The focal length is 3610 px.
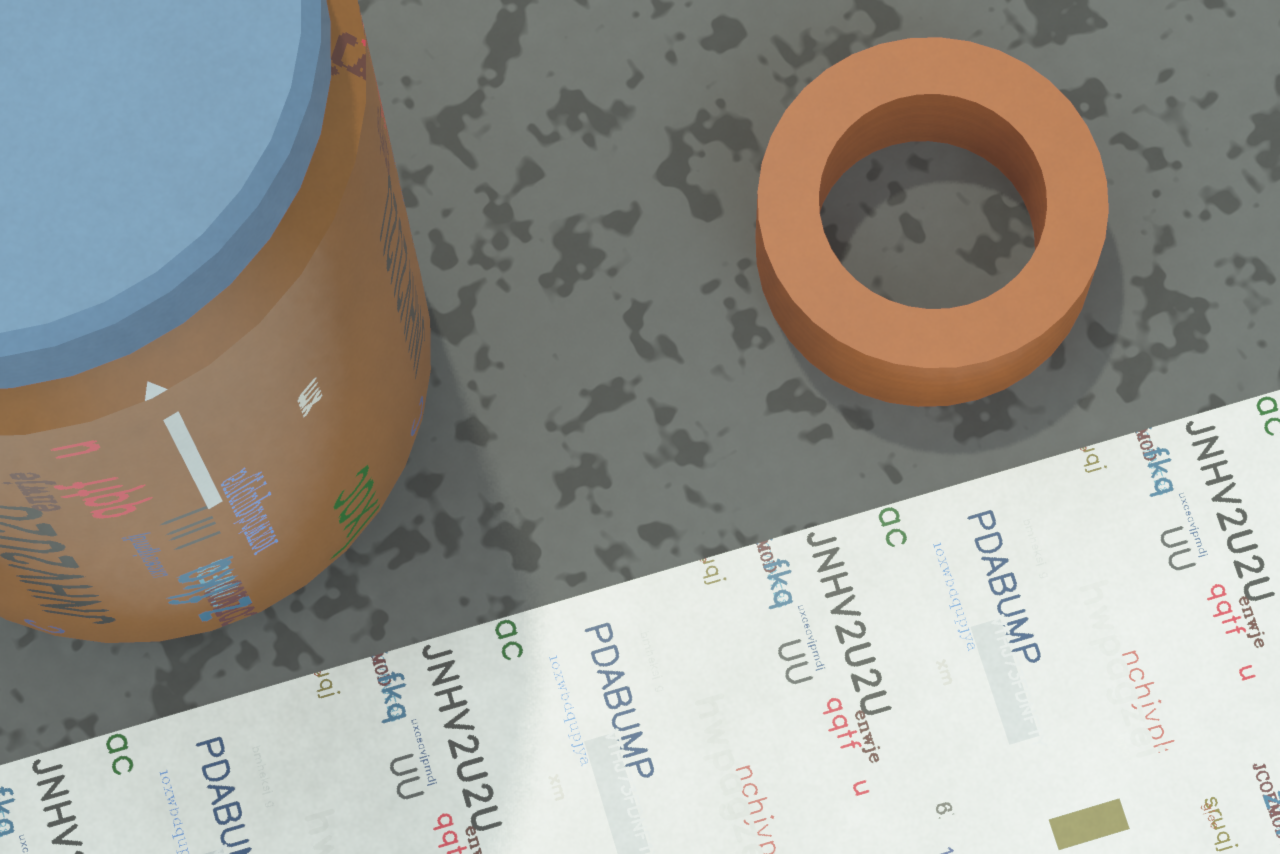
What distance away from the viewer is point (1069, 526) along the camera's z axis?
0.512 meters

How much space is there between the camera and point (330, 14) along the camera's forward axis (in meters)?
0.413

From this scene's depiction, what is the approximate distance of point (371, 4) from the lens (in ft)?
1.759

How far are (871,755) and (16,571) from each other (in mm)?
122

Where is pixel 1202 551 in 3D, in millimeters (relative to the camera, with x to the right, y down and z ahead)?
(80, 18, 511)

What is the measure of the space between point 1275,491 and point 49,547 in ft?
0.576

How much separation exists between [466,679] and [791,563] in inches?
1.92

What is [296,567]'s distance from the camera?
0.495 meters

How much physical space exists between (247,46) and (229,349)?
0.035m

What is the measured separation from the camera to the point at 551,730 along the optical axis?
50.5 cm

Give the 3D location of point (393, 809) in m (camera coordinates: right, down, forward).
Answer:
(-0.034, 0.053, 0.503)

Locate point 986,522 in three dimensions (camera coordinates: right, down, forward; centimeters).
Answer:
(4.9, 1.4, 51.3)

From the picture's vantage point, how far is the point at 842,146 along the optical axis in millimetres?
514

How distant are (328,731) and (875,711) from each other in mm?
77

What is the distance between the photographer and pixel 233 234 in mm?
390

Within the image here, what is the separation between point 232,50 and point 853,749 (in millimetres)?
158

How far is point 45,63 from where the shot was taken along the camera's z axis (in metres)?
0.393

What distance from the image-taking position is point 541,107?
53.1 cm
